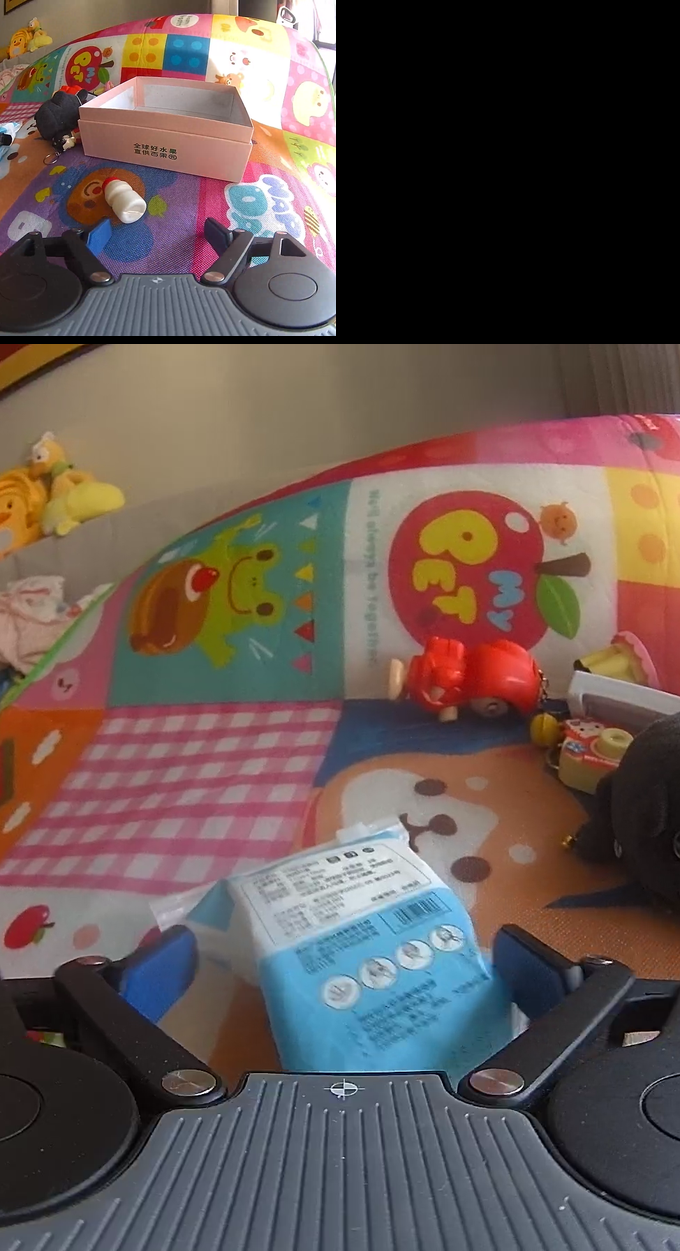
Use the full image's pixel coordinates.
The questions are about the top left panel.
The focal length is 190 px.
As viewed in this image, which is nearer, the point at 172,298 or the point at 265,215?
the point at 172,298

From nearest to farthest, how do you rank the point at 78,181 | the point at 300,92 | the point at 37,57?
the point at 78,181 → the point at 300,92 → the point at 37,57

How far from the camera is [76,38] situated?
103.6 centimetres

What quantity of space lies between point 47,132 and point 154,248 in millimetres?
223

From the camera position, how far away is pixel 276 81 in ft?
1.23

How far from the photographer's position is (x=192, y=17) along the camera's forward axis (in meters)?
0.38

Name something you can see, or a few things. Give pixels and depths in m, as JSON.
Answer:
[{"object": "small white bottle", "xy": [124, 200], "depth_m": 0.155}, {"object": "open pink box", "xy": [168, 132], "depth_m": 0.193}]

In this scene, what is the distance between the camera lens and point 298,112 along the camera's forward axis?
39.4cm

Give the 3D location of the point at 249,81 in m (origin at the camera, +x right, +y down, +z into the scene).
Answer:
(0.193, -0.202, 0.388)

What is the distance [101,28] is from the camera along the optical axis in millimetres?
1006

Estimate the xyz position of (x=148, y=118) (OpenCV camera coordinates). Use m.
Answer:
(-0.019, -0.050, 0.191)

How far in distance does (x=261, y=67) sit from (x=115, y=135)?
0.38 m

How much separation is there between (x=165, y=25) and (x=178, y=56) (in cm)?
10.3

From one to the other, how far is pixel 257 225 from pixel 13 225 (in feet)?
0.80

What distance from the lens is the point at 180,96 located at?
0.36 m

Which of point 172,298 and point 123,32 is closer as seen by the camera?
point 172,298

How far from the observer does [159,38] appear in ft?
1.26

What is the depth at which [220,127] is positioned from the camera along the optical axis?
0.591ft
